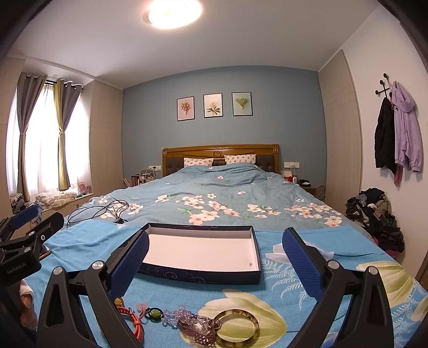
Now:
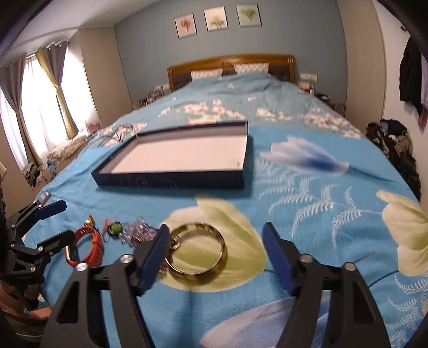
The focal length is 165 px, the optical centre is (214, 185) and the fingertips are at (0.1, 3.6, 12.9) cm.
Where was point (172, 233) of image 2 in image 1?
[214, 319]
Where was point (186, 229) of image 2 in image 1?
[225, 314]
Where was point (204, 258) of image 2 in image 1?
[243, 332]
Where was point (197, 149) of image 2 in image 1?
[212, 249]
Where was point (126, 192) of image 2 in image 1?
[152, 280]
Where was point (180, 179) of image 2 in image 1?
[210, 277]
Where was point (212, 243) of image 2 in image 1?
[246, 322]
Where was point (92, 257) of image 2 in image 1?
[138, 335]
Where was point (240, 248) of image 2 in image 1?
[267, 322]
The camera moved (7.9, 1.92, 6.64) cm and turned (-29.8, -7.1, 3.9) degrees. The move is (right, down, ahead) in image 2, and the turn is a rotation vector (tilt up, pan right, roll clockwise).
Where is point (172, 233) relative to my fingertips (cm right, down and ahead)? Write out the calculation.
Match in image 1: (214, 319)
Lens distortion: large, but it has little effect on this depth
Corrected for the turn = (214, 319) rotated by (29.8, 7.1, -3.9) degrees = (237, 212)
Disparity in x = 237 - 172 = 65 px
Pixels from centre = 237 - 214 = 23 px
Depth = (focal length * move right - pixels from centre * move ahead) / disparity = (165 * 7.9 - 23 * 6.64) / 65 = (1303.5 - 152.72) / 65 = 1150.78 / 65 = 17.7 cm
Right of the camera: about -4.8 cm
Down from the camera: about 5.5 cm
Offset = (right, down, depth) - fingertips = (-4.8, 5.5, 17.7) - (0.1, 3.6, 12.9) = (-4.9, 1.9, 4.8) cm
Is that point where the fingertips would close? no
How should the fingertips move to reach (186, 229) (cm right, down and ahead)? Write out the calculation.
Match in image 1: (225, 314)
Lens distortion: large, but it has little effect on this depth
Corrected for the turn = (225, 314) rotated by (29.8, 7.1, -3.9) degrees = (246, 208)
Disparity in x = 246 - 186 = 60 px
Pixels from centre = 246 - 214 = 32 px
Depth = (focal length * move right - pixels from centre * move ahead) / disparity = (165 * 7.9 - 32 * 6.64) / 60 = (1303.5 - 212.48) / 60 = 1091.02 / 60 = 18.2 cm
Right of the camera: about -3.2 cm
Down from the camera: about 5.0 cm
Offset = (right, down, depth) - fingertips = (-3.2, 5.0, 18.2) - (0.1, 3.6, 12.9) = (-3.3, 1.4, 5.3) cm
Is that point where the fingertips would close? no
